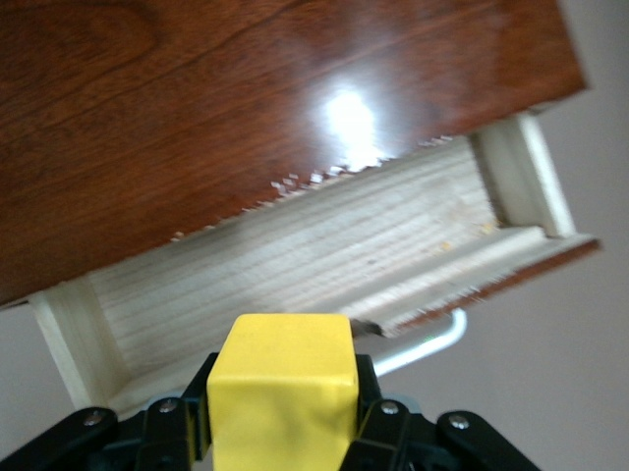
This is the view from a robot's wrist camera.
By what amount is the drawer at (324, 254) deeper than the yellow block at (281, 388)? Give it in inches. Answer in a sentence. The drawer at (324, 254) is 5.5 inches farther back.
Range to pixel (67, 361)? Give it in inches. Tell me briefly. Close to 8.3 inches.
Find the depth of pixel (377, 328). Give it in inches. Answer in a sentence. The depth is 8.3 inches.
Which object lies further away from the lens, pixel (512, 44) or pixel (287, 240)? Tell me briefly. Pixel (287, 240), I'd say.
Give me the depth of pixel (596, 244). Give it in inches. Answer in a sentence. Pixel (596, 244) sits about 8.4 inches away.
